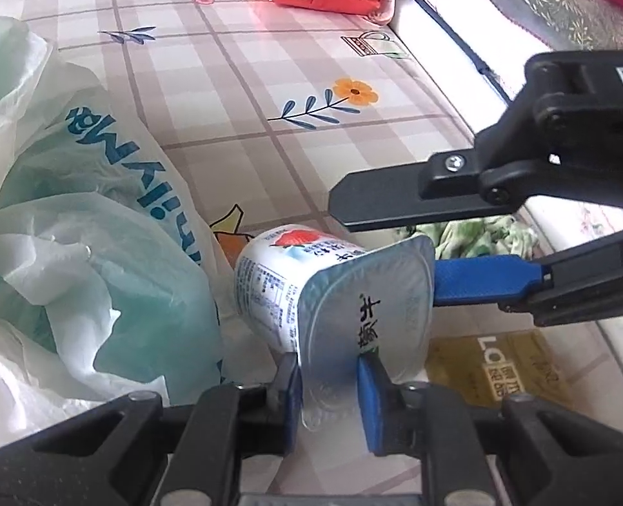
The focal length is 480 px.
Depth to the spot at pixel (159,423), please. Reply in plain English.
I'd estimate 8.9 centimetres.

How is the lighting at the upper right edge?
very bright, overexposed

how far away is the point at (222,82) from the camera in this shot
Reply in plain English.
Its depth is about 33.6 centimetres.

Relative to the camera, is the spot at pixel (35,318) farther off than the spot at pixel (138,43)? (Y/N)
N.

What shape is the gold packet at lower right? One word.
rectangular

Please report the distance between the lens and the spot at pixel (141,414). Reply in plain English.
Maybe 8.6 centimetres.

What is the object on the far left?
a plastic bag

